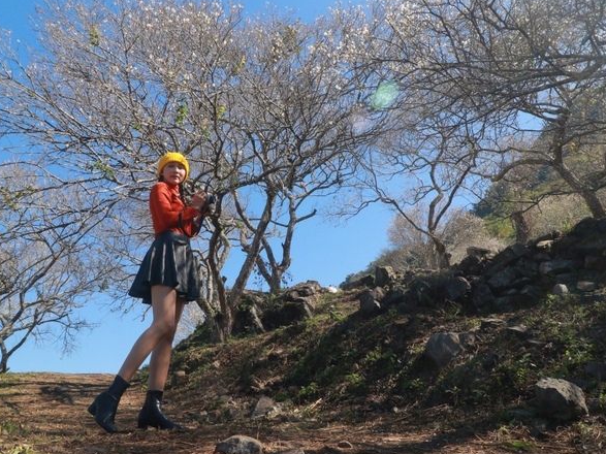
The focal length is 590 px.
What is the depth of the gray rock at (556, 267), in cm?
610.9
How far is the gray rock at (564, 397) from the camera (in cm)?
367.8
